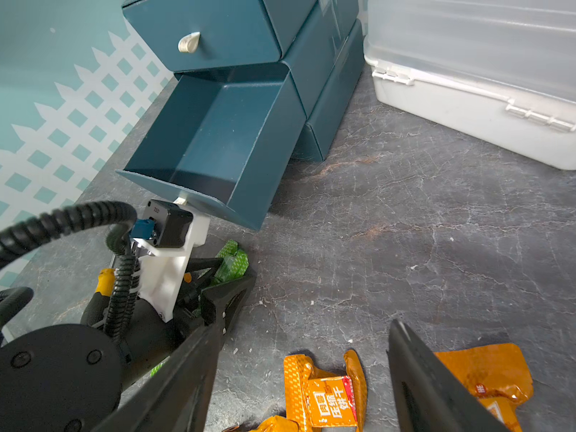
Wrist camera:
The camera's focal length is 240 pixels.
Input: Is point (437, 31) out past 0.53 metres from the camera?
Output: No
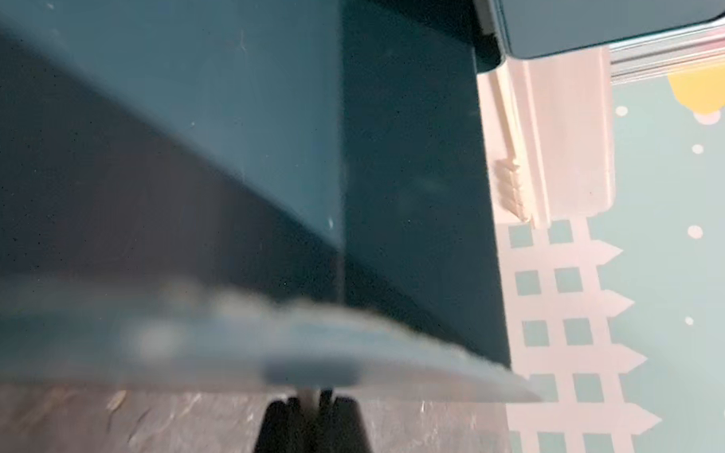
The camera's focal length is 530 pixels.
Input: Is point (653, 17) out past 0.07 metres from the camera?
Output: Yes
